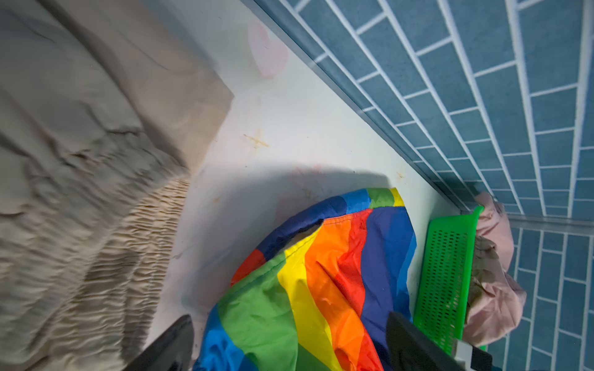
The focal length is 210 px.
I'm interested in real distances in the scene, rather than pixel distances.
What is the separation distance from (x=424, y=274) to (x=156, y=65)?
61.2 cm

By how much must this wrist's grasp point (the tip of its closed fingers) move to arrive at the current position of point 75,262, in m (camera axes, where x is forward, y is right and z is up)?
(0.023, -0.120, 0.019)

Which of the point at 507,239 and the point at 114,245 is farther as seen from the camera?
the point at 507,239

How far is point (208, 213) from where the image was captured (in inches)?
8.05

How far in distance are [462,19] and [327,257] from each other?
27.2 centimetres

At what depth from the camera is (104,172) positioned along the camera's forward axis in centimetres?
11.7

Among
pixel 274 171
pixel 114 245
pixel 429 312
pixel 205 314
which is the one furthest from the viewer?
pixel 429 312

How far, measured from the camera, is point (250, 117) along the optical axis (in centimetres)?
22.6

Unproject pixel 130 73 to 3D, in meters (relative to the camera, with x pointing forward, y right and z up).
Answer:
(0.146, -0.111, 0.084)

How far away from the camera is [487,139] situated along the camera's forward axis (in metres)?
0.337

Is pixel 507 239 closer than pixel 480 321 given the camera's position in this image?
No

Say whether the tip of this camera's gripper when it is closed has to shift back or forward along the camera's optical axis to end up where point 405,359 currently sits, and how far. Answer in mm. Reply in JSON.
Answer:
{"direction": "back", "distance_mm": 18}

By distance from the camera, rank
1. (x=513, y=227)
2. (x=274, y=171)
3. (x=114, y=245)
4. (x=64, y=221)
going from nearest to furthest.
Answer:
(x=64, y=221) → (x=114, y=245) → (x=274, y=171) → (x=513, y=227)

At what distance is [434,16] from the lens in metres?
0.198

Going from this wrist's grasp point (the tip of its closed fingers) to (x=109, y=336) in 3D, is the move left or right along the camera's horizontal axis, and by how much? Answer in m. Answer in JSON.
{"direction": "left", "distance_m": 0.115}

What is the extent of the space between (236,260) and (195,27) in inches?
8.35

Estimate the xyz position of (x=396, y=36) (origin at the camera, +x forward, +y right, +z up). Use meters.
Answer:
(0.225, 0.115, 0.166)

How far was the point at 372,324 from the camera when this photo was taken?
1.134ft

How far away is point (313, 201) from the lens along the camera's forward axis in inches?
11.50

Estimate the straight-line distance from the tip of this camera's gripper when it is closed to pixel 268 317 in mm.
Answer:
92

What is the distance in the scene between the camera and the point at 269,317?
17.5cm

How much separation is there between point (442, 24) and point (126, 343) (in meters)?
0.369

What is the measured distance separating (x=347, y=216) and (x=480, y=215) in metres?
0.388

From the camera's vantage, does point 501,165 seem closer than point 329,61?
No

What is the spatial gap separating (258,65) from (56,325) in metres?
0.254

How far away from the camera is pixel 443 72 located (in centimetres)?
24.9

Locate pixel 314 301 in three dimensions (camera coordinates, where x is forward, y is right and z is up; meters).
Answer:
(0.267, 0.032, -0.120)
